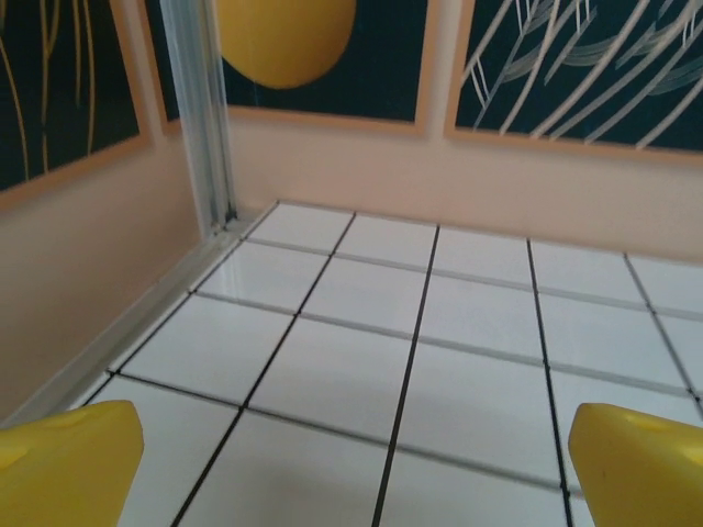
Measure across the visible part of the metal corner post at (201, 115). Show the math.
Physical span ≈ 5.3 cm
Edge pixels: (181, 119), (227, 112)
Span in pixels = √((227 - 181)² + (119 - 112)²) = 47 px
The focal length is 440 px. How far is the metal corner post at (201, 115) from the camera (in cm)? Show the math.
Depth = focal length · physical span / span in pixels = 440 · 5.3 / 47 = 49.6 cm
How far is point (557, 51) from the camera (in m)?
0.395
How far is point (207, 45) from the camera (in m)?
0.456
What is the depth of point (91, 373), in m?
0.306
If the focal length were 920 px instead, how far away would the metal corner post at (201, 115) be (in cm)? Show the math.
Depth = focal length · physical span / span in pixels = 920 · 5.3 / 47 = 103.7 cm
